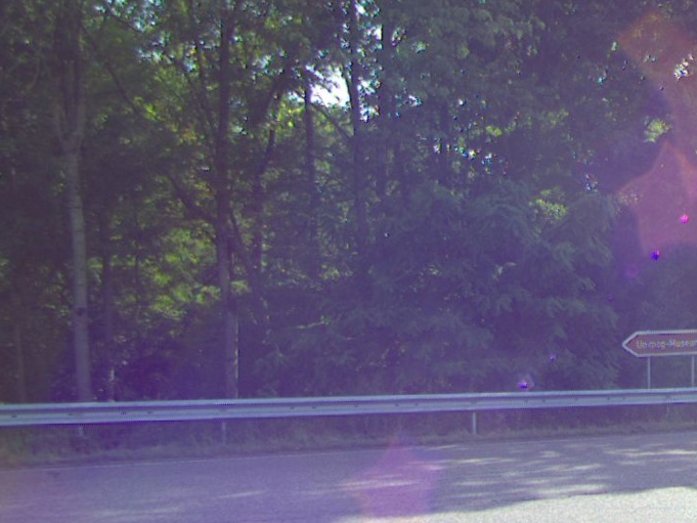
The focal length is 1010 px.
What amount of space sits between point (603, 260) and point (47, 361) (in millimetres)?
11051

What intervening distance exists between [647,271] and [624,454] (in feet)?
33.8

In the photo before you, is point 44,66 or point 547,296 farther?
point 547,296

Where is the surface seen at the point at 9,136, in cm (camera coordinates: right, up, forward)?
(-528, 190, 1823)

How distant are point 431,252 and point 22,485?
32.0 ft

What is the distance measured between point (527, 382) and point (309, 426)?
12.3ft

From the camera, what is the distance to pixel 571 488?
925cm

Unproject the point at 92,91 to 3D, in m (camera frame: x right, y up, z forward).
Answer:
(-5.63, 3.72, 25.46)

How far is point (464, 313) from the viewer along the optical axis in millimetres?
21293

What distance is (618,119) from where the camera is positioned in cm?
2033

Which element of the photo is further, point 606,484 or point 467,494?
point 606,484

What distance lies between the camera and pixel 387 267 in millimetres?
20783

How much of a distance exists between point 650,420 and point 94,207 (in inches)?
423

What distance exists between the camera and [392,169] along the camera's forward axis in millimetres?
23451

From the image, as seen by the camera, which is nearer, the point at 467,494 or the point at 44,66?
the point at 467,494

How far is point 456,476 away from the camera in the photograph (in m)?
10.6

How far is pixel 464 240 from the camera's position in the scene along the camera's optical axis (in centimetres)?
1931

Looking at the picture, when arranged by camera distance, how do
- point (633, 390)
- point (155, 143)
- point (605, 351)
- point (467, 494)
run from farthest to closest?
point (605, 351), point (155, 143), point (633, 390), point (467, 494)

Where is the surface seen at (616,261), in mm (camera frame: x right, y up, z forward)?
(6056, 42, 22271)

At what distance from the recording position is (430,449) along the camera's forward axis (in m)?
13.3

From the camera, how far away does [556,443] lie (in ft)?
44.7

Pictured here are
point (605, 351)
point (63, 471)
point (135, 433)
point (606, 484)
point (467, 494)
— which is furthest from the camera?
point (605, 351)

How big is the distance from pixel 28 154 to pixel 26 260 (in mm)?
4076
